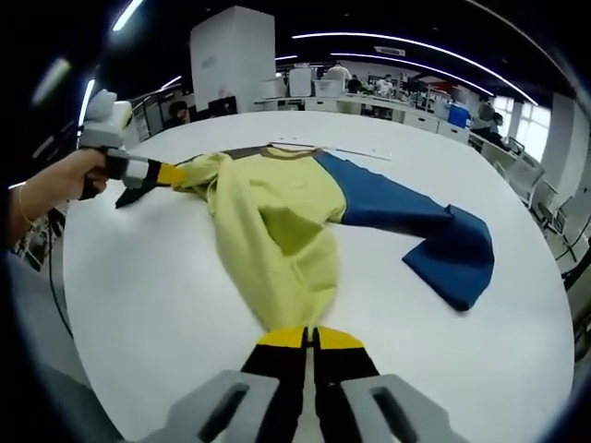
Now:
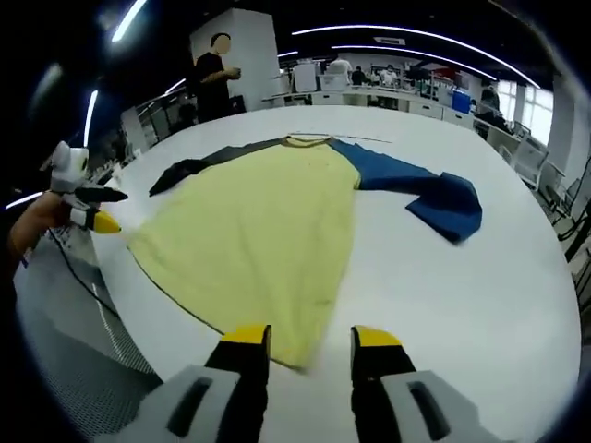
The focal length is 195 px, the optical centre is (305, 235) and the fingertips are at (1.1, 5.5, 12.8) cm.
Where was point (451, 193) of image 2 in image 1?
[461, 239]
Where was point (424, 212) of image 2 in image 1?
[426, 267]
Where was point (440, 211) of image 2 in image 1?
[445, 263]
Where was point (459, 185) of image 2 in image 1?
[472, 229]
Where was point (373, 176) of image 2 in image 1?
[364, 203]
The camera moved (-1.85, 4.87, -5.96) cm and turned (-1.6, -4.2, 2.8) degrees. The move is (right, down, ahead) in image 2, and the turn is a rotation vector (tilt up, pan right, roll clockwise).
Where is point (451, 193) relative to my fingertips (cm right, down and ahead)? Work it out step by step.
Match in image 1: (461, 239)
Lens distortion: large, but it mostly cancels out here
Corrected for the turn = (461, 239) rotated by (1.6, 4.2, -2.8) degrees = (486, 225)
Shift in x = 486 - 451 = 35 px
Pixels from centre = 486 - 305 = 181 px
Depth = (focal length * move right - pixels from centre * move ahead) / shift = (195 * (-1.85) - 181 * (-5.96)) / 35 = (-360.75 - (-1078.76)) / 35 = 718.01 / 35 = 20.5 cm
Right of the camera ≈ 19.6 cm
Down from the camera ≈ -5.7 cm
Offset = (right, down, depth) - fingertips = (19.6, -5.7, 20.5) - (1.1, 5.5, 12.8) = (18.5, -11.2, 7.7) cm
Would closing now pinch that exact spot? no
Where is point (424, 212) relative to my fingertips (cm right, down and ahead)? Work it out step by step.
Match in image 1: (426, 267)
Lens distortion: too large to triangulate
Depth by eye ≈ 21.6 cm
Right of the camera ≈ 15.2 cm
Down from the camera ≈ -2.9 cm
Offset = (right, down, depth) - fingertips = (15.2, -2.9, 21.6) - (1.1, 5.5, 12.8) = (14.1, -8.4, 8.8) cm
Would closing now pinch that exact spot? no
